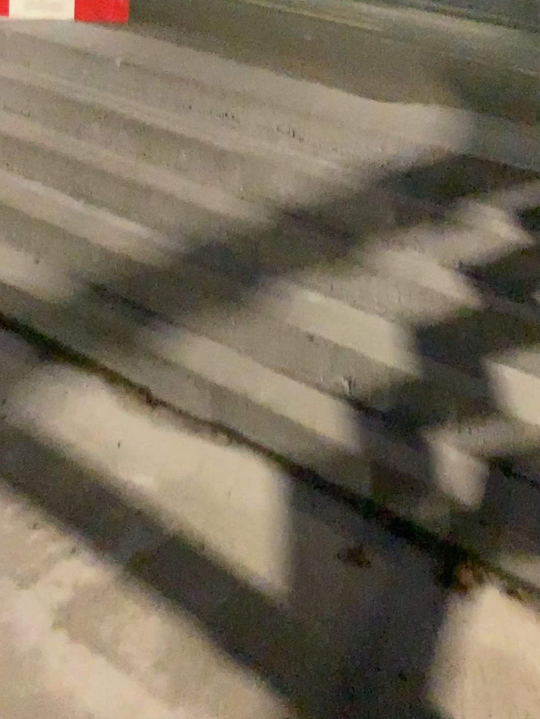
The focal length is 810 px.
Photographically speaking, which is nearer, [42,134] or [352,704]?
[352,704]

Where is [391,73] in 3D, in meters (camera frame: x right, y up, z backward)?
(0.73, 1.72, -4.81)

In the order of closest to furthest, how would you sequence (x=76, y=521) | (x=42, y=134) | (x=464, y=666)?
(x=464, y=666) < (x=76, y=521) < (x=42, y=134)

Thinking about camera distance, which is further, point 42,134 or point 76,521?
point 42,134

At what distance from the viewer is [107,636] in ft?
6.05

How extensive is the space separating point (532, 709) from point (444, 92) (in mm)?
3658

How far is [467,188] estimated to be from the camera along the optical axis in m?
3.03

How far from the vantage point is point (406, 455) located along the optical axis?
2.34 metres

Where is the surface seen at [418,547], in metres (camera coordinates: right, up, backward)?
(0.40, -0.51, -2.24)

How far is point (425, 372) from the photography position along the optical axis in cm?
252

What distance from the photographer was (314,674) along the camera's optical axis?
1834mm

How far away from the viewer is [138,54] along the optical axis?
419 cm

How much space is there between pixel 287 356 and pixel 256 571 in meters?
0.79

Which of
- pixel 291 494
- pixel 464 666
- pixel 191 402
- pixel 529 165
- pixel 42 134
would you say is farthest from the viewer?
pixel 42 134

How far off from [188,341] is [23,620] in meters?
1.14

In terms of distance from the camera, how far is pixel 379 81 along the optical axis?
460cm

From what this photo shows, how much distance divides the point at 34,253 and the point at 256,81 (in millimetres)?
1341

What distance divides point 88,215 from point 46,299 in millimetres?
425

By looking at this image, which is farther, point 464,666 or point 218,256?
point 218,256

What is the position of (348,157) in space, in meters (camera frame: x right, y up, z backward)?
(0.32, 0.81, -3.22)

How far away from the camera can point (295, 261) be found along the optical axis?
2.93 meters

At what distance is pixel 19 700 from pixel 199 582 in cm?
51

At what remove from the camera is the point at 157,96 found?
12.3 feet
